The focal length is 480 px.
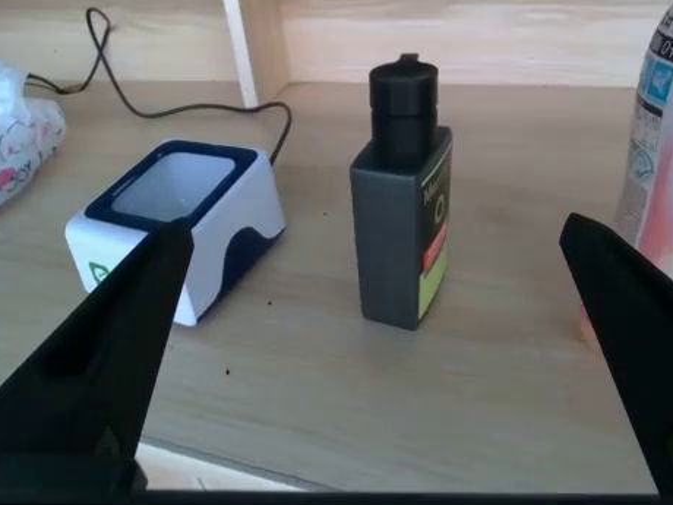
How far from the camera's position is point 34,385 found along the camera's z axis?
7.1 cm

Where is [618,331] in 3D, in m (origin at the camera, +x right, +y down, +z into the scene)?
(0.058, 0.016, 0.097)

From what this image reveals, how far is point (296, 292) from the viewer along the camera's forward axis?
0.313 meters

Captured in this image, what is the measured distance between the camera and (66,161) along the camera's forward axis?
1.685ft

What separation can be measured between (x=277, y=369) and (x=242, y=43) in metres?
0.402

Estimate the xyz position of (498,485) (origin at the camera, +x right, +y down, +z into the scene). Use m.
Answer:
(0.070, 0.101, 0.206)

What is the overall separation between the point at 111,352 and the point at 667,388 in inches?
3.73

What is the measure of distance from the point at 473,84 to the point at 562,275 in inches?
13.75

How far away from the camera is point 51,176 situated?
1.597 ft

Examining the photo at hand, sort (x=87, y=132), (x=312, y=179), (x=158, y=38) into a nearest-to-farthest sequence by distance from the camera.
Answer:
(x=312, y=179) → (x=87, y=132) → (x=158, y=38)

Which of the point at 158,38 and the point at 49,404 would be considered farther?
the point at 158,38

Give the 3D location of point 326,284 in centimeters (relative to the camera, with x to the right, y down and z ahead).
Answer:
(-0.6, 2.1, 31.5)

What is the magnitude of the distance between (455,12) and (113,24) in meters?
0.478

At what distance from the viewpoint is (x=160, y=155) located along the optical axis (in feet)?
1.095

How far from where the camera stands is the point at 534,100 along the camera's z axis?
0.515m

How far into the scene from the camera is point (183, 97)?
0.641 m

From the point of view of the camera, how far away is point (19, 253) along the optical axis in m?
0.384

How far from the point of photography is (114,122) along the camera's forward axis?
0.597 metres

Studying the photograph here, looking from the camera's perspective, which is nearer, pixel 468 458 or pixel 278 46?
pixel 468 458

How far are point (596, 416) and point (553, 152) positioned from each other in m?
0.266

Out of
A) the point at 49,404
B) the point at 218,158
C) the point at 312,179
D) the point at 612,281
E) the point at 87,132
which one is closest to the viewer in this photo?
the point at 49,404

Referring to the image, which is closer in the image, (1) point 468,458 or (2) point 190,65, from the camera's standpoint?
(1) point 468,458

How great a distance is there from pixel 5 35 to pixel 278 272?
0.739m
